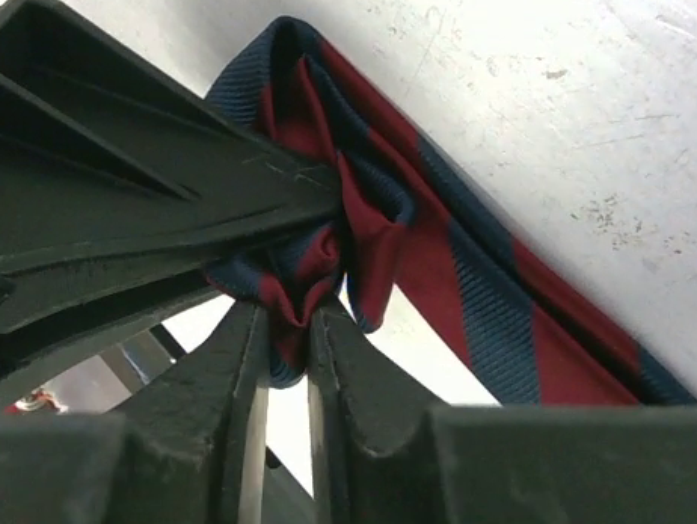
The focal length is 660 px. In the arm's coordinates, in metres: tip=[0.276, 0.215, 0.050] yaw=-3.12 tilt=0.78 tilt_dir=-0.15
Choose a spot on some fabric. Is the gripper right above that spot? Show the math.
Fabric: at (415, 237)
Spot straight below the gripper: (387, 223)
Error right in the picture: about 0.012 m
Error up in the picture: about 0.009 m, ignoring height (the point only appears below the landing spot because of the viewpoint)
Picture right, in the arm's axes = (cos(yaw), sin(yaw)) = (cos(-3.12), sin(-3.12)) = (-1.000, -0.022)
Picture up, in the arm's axes = (-sin(yaw), cos(yaw)) = (0.022, -1.000)
Move = error right * picture right + error up * picture up = 0.012 * (-1.000, -0.022) + 0.009 * (0.022, -1.000) = (-0.012, -0.009) m
Target = tip + move = (0.276, 0.215) + (-0.012, -0.009) = (0.264, 0.206) m
Length of the move = sqrt((-0.012)^2 + (-0.009)^2) = 0.015 m
Lined up (within 0.02 m)? 0.015 < 0.02, so yes
